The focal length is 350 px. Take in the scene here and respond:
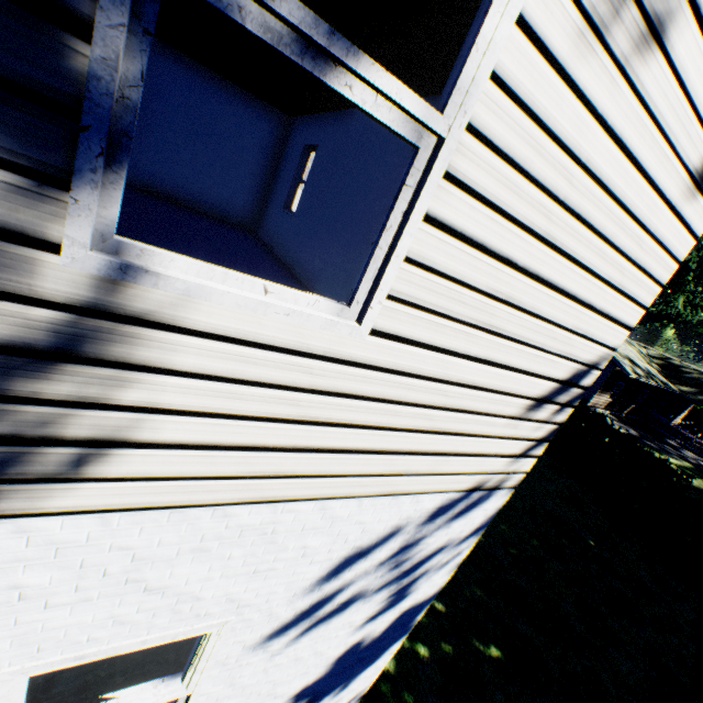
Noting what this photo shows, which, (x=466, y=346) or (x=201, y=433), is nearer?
(x=201, y=433)

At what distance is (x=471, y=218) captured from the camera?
1.46 meters

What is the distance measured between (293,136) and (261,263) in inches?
174

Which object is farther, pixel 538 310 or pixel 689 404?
pixel 689 404

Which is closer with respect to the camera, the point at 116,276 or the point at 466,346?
the point at 116,276

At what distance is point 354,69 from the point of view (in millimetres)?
1025

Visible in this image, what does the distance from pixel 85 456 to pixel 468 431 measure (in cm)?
196

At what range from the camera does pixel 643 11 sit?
1333mm

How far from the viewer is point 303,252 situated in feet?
23.6

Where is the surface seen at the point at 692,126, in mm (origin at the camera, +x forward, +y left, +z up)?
(1751, -1699, 1119)

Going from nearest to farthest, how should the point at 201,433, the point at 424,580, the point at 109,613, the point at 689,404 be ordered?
1. the point at 201,433
2. the point at 109,613
3. the point at 424,580
4. the point at 689,404

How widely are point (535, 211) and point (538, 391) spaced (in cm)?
126

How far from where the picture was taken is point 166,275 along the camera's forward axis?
3.51 ft

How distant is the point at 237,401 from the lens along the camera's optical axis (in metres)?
1.41

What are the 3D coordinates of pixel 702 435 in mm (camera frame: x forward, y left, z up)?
(34438, -34384, -8233)

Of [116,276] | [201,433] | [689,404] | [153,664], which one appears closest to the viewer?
[116,276]

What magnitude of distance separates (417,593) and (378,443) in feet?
7.10

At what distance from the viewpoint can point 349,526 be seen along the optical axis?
2.19m

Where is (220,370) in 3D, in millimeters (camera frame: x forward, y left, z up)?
(1313, 491, -72)

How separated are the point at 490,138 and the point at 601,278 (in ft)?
4.05

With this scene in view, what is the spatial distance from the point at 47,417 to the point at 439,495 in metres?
2.24

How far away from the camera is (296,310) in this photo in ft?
4.29

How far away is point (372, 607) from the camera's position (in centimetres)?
292
